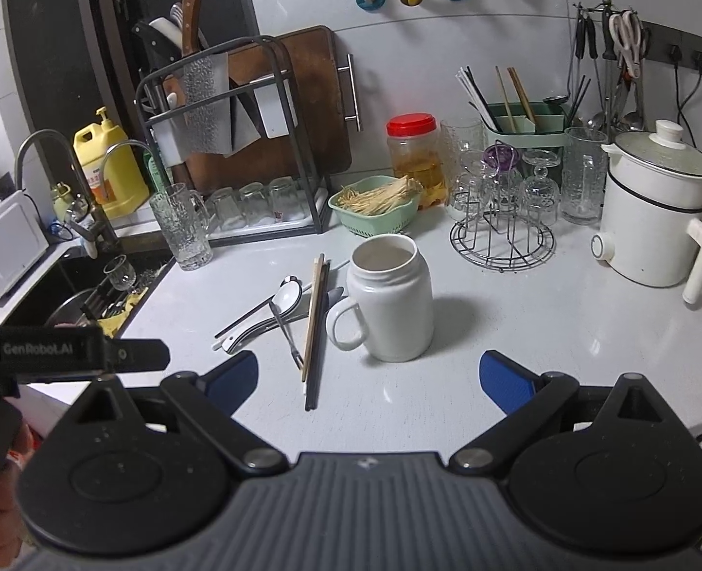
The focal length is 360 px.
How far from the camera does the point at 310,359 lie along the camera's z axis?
0.42 m

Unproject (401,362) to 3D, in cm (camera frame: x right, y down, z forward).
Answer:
(5.6, 8.7, 39.8)

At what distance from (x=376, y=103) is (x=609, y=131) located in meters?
0.46

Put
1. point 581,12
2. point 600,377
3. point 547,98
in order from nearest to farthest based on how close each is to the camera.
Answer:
point 600,377 < point 581,12 < point 547,98

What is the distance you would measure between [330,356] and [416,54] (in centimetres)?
55.5

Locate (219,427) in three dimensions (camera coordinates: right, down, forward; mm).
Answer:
(-27, 29, 66)

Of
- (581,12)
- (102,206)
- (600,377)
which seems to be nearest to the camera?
(600,377)

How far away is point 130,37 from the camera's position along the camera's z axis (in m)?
0.72

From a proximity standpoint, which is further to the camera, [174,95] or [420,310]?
[174,95]

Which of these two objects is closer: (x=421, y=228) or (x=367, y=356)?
(x=367, y=356)

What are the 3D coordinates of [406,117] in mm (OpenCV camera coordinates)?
(101, -308, 609)

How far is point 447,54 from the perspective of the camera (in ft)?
1.83

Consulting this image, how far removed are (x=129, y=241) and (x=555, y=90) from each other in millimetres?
1099

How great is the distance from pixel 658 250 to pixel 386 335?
0.38 metres

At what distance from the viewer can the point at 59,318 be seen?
0.90 m

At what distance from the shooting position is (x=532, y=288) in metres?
0.44

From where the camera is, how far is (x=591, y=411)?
0.08 metres

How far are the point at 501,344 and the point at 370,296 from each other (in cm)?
16.9

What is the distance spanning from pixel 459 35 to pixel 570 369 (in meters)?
0.59

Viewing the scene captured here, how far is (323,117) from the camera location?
2.048ft

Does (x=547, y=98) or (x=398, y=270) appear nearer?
(x=398, y=270)

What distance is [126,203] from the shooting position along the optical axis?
2.926 feet

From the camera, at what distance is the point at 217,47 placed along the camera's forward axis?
0.45 m
